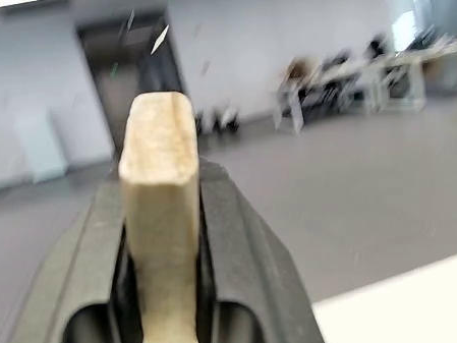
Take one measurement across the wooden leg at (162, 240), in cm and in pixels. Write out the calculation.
Actual size: about 1.5 cm
Edge pixels: (126, 240), (197, 240)
Size in pixels = 197 - 126 = 71 px
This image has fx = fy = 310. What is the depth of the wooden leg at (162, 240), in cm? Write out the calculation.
Depth = focal length * actual size / size in pixels = 310 * 1.5 / 71 = 6.5 cm
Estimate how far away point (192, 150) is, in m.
0.066
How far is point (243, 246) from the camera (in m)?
0.061
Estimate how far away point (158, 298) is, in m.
0.069
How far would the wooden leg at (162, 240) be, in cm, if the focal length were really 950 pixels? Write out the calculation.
Depth = focal length * actual size / size in pixels = 950 * 1.5 / 71 = 20.1 cm
